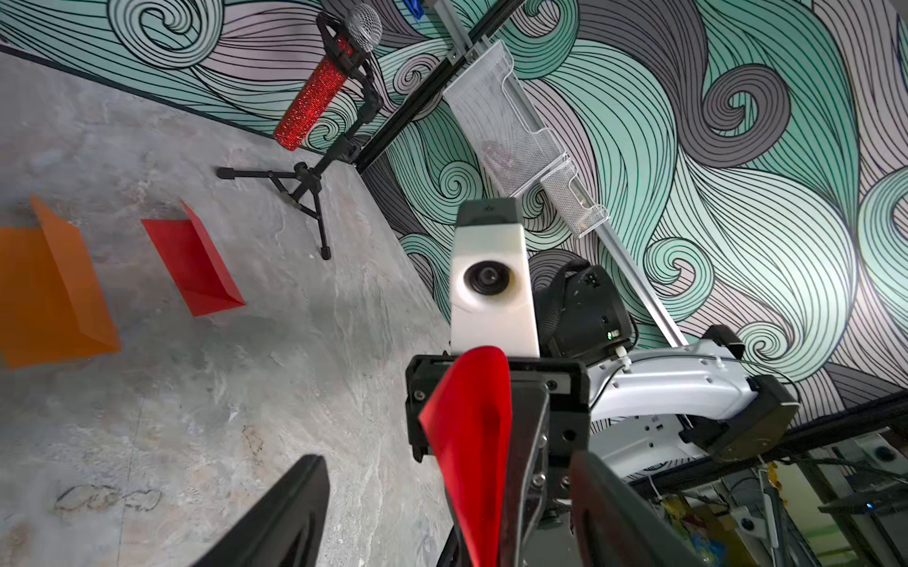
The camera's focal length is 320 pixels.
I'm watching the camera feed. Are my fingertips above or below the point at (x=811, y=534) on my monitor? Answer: The fingertips appear above the point at (x=811, y=534) in the picture.
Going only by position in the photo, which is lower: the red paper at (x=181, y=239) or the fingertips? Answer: The fingertips are lower in the photo.
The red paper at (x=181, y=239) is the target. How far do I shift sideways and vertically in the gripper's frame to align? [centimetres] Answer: Aligning the claw with the red paper at (x=181, y=239) in the gripper's frame takes 31.6 cm to the left and 3.2 cm down.
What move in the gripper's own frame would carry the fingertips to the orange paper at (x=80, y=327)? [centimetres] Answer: It's 31.3 cm to the left, 6.1 cm down and 16.5 cm forward.
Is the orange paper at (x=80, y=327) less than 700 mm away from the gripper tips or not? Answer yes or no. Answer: yes
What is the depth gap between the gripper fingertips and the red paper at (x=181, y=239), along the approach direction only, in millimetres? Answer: 298 mm along the approach axis.
